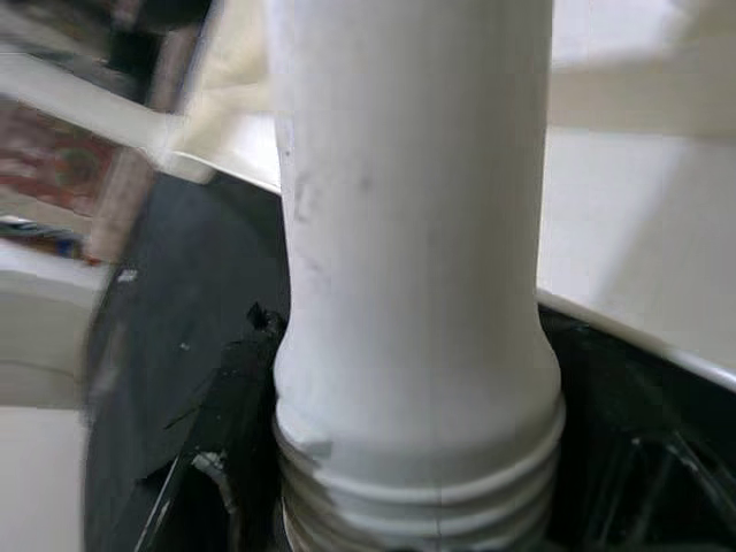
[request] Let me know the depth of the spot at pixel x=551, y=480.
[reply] 0.066 m or so.
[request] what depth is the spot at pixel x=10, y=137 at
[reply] Looks like 0.895 m.
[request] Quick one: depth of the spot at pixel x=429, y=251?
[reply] Roughly 0.054 m from the viewpoint.
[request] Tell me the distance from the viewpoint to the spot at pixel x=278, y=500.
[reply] 0.073 m or so.
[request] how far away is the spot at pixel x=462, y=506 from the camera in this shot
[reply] Estimated at 0.058 m.
